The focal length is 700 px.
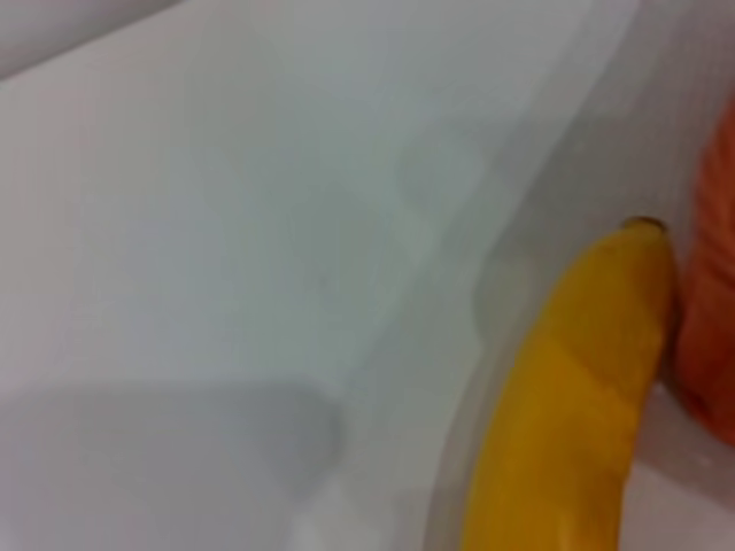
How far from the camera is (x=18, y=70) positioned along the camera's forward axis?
281 millimetres

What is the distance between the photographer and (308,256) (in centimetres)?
24.6

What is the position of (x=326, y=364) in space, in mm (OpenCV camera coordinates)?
(-11, 28, 227)

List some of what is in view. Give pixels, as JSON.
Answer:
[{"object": "banana", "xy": [571, 392]}, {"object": "orange basket", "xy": [711, 311]}]

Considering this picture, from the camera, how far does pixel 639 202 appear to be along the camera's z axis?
0.271 meters

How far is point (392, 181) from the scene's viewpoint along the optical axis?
26.6 cm

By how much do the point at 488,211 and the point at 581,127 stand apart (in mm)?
61

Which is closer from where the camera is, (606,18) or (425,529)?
(425,529)

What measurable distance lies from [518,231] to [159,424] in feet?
0.467

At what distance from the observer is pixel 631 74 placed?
1.003ft

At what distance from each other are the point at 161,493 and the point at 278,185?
115 mm

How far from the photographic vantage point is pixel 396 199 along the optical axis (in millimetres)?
262

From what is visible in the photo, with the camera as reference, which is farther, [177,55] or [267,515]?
[177,55]

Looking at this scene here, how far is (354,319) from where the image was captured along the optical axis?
0.236 m

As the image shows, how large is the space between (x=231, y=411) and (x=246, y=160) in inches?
3.87

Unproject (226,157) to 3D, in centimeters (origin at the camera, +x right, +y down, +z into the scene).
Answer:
(-5.0, -4.6, 26.4)

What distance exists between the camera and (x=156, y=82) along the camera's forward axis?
0.913 feet
